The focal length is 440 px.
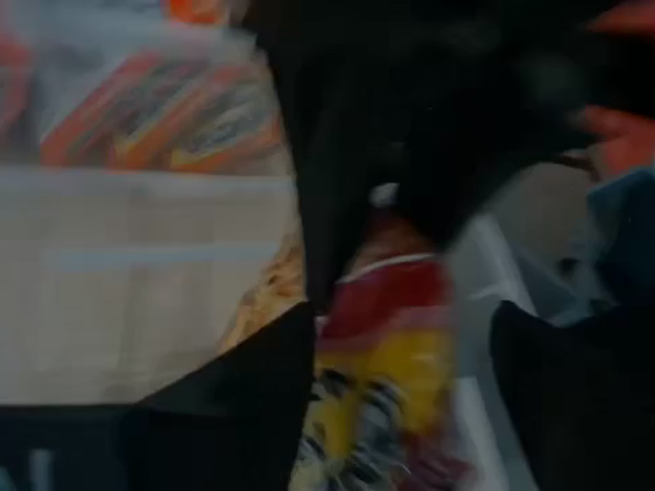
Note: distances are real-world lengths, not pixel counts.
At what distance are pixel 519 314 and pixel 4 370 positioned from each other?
0.852ft

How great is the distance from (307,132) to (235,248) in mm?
219

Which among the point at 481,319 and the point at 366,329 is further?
the point at 481,319

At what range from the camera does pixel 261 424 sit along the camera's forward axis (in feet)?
0.217

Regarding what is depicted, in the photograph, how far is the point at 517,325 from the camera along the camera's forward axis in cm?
8.8

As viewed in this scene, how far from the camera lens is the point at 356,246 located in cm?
12.2

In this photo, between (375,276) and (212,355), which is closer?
(375,276)

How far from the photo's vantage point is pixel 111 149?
0.305 metres

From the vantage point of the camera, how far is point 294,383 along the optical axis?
0.273 feet

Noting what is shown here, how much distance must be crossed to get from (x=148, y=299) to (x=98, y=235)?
5.1 cm

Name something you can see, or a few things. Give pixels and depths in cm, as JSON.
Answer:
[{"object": "red-and-yellow packet", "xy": [388, 362], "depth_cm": 10.9}]

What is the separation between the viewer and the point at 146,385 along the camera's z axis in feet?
0.857

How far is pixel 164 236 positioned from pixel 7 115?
109mm

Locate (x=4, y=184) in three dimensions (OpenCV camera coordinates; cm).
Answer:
(-19.2, -3.6, 28.2)

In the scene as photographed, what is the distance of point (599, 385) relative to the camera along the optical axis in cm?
6.2

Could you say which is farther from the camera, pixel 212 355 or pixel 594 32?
pixel 212 355

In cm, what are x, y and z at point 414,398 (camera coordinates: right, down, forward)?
(2.1, 3.7, 10.6)

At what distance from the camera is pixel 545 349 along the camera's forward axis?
2.99 inches
